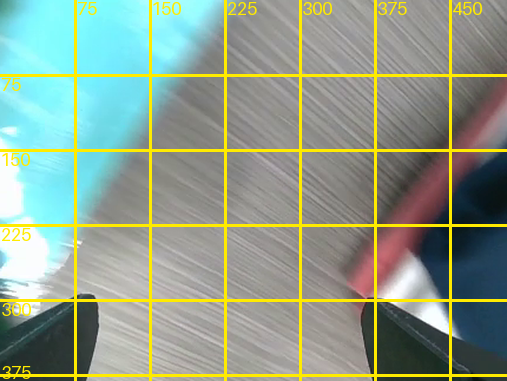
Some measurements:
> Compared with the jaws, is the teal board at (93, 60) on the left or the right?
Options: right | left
left
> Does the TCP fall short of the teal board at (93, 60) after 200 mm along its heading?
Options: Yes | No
No
